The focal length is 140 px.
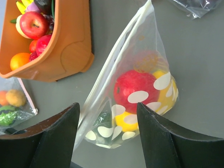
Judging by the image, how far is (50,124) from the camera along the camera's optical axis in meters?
0.086

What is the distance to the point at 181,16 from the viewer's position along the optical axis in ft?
1.115

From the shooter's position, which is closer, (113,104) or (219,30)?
(113,104)

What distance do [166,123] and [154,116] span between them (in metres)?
0.013

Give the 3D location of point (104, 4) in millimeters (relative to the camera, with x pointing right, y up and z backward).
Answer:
(-25, 272, -483)

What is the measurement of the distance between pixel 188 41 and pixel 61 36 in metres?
0.292

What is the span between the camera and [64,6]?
346 mm

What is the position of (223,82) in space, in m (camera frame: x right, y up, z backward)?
(0.218, 0.002, -0.271)

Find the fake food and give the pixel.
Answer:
(134, 86)

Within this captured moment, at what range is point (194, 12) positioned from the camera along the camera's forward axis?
11.65 inches

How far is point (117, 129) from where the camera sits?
22.4cm

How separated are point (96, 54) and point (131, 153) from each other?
305 millimetres

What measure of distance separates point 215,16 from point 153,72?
0.784ft

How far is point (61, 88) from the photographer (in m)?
0.504

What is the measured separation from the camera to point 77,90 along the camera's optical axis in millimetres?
463

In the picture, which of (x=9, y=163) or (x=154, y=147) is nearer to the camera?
(x=9, y=163)

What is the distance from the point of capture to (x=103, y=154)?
1.212ft

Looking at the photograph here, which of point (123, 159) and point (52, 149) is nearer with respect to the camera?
point (52, 149)
